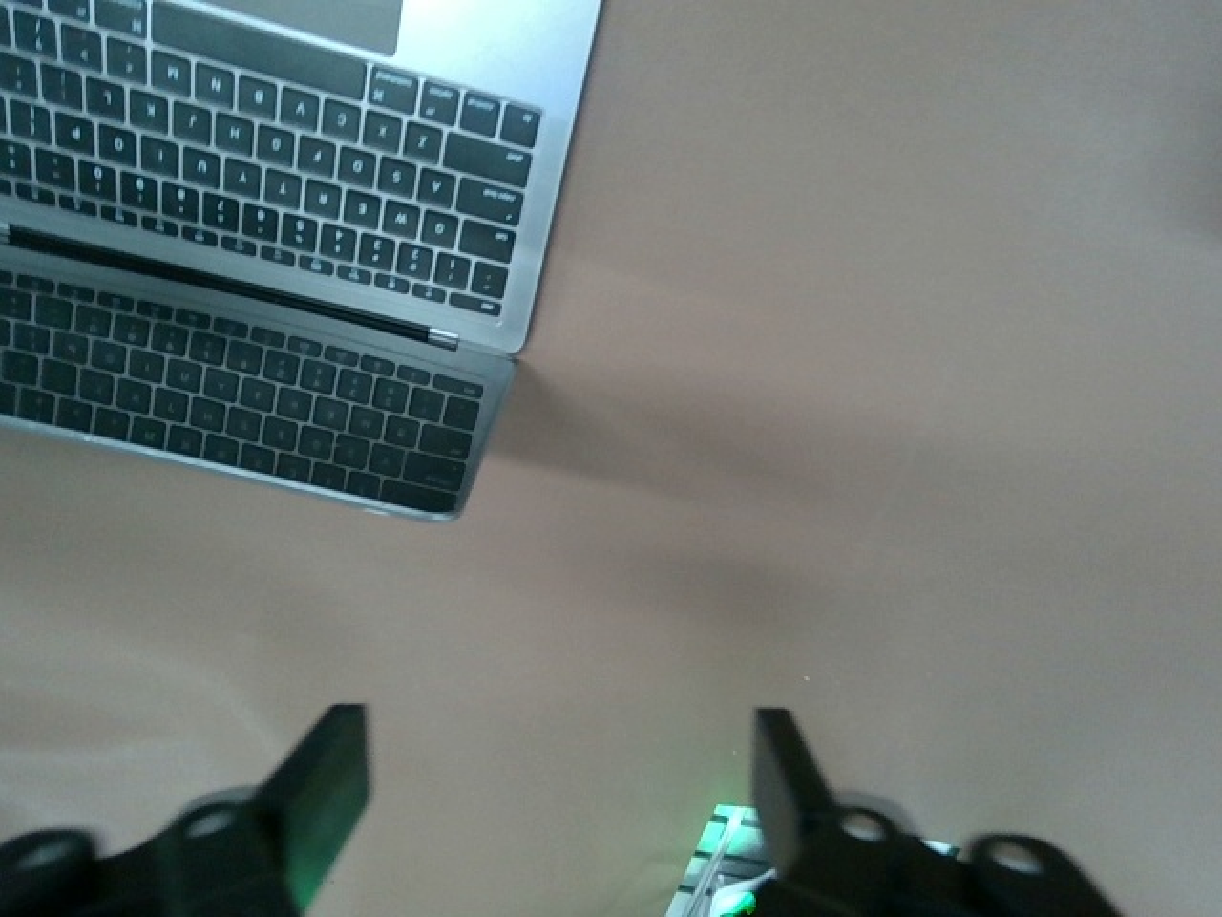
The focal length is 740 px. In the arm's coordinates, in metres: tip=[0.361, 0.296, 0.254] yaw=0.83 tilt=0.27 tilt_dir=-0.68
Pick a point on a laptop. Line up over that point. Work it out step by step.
Laptop: at (277, 209)
Going straight down, the gripper lands at: (581, 393)
Error right in the picture ≈ -0.144 m
Error up in the picture ≈ 0.099 m
Picture right, in the arm's axes = (cos(yaw), sin(yaw)) = (cos(0.83), sin(0.83)) = (0.675, 0.738)
Picture up, in the arm's axes = (-sin(yaw), cos(yaw)) = (-0.738, 0.675)
Move = error right * picture right + error up * picture up = -0.144 * (0.675, 0.738) + 0.099 * (-0.738, 0.675) = (-0.170, -0.039) m
Target = tip + move = (0.361, 0.296) + (-0.170, -0.039) = (0.191, 0.257) m
Length of the move = sqrt((-0.170)^2 + (-0.039)^2) = 0.174 m
Already lined up (within 0.02 m)? 0.174 >= 0.02, so no
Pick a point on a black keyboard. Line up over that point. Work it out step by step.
Black keyboard: at (226, 134)
Going straight down, the gripper lands at: (581, 393)
Error right in the picture ≈ -0.161 m
Error up in the picture ≈ 0.133 m
Picture right, in the arm's axes = (cos(yaw), sin(yaw)) = (cos(0.83), sin(0.83)) = (0.675, 0.738)
Picture up, in the arm's axes = (-sin(yaw), cos(yaw)) = (-0.738, 0.675)
Move = error right * picture right + error up * picture up = -0.161 * (0.675, 0.738) + 0.133 * (-0.738, 0.675) = (-0.207, -0.029) m
Target = tip + move = (0.361, 0.296) + (-0.207, -0.029) = (0.154, 0.267) m
Length of the move = sqrt((-0.207)^2 + (-0.029)^2) = 0.209 m
Already lined up (within 0.02 m)? 0.209 >= 0.02, so no
